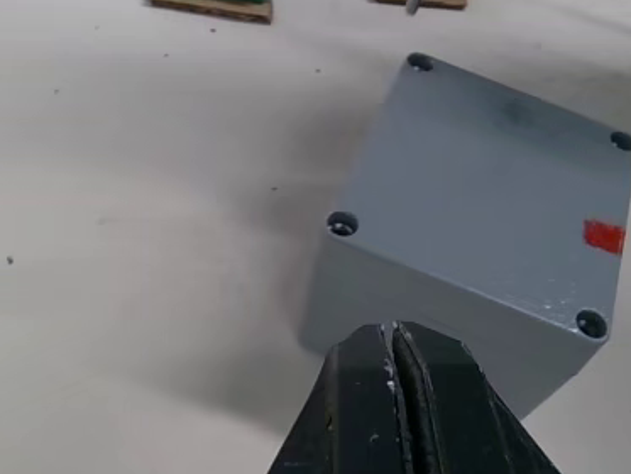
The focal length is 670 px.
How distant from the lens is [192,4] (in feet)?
0.923

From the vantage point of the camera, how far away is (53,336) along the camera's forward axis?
0.615 feet

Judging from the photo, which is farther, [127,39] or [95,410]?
[127,39]

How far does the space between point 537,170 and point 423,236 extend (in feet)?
0.140

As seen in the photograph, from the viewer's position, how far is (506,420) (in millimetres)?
69

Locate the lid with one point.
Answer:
(503, 197)

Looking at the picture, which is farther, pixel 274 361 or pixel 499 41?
pixel 499 41

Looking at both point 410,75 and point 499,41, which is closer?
point 410,75

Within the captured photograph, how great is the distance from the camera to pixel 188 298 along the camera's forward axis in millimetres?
201

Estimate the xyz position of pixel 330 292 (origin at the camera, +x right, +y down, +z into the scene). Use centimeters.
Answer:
(0.4, 1.4, 16.7)

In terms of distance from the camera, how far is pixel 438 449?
65mm

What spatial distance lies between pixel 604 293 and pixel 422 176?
0.051 metres

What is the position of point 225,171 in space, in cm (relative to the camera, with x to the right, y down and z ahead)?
(-3.1, -2.2, 23.5)

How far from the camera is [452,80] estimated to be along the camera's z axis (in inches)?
7.55

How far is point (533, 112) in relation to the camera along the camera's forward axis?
189 mm

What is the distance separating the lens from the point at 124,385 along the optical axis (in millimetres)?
181

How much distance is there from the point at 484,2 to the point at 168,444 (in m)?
0.251

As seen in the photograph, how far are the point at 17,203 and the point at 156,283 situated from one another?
54 millimetres
